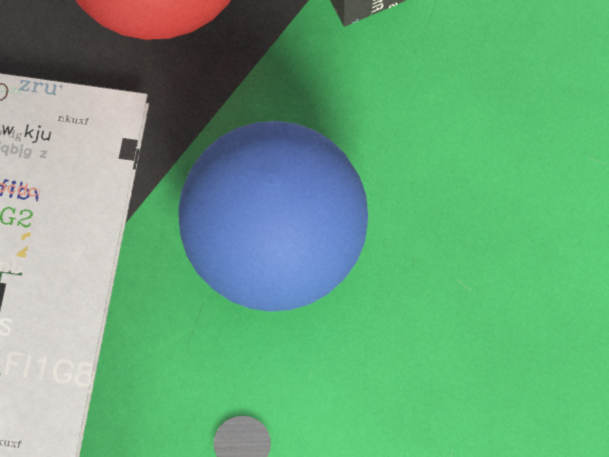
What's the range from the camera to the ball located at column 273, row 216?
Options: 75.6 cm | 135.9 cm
75.6 cm

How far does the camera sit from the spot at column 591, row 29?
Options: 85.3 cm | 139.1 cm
85.3 cm

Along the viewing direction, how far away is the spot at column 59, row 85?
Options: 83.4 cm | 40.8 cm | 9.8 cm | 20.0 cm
83.4 cm

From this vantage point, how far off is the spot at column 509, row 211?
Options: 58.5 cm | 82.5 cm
82.5 cm

